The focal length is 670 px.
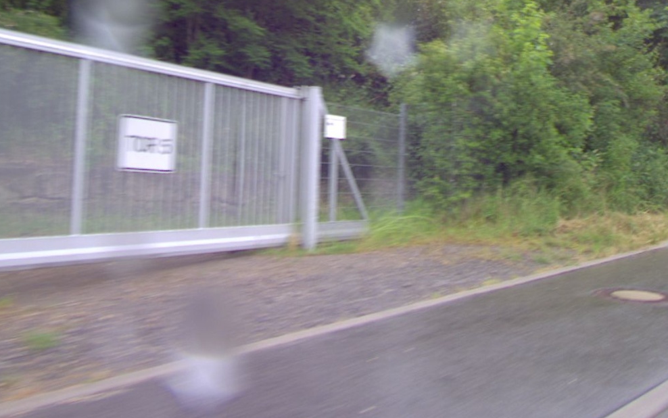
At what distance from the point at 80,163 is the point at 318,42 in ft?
41.6

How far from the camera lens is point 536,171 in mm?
11196

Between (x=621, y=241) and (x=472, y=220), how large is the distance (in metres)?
2.07

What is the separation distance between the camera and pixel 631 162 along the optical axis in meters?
12.7

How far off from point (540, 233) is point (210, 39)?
27.6ft

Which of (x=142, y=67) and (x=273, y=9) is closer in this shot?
(x=142, y=67)

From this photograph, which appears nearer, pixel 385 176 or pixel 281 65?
pixel 385 176

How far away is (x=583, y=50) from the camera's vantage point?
12.3 metres

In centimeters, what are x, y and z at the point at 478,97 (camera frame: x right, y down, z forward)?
(237, -179, 1121)

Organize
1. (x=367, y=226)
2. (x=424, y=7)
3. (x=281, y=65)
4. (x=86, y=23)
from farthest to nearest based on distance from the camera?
(x=424, y=7)
(x=281, y=65)
(x=86, y=23)
(x=367, y=226)

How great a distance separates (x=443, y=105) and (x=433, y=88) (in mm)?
518

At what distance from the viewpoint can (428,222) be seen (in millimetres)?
10472

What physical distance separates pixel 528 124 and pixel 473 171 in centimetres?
116

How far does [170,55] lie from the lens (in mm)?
14619

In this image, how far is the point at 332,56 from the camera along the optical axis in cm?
1721

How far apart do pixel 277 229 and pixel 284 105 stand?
1.58m

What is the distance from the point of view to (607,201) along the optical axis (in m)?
11.3

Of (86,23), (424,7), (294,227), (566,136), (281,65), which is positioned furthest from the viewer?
(424,7)

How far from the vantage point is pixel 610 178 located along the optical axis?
39.8 feet

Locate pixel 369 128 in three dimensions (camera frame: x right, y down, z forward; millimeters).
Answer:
(862, -1934, 16735)

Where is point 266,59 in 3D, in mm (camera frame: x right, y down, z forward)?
(-1667, -3577, 16340)

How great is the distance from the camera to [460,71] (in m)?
10.7
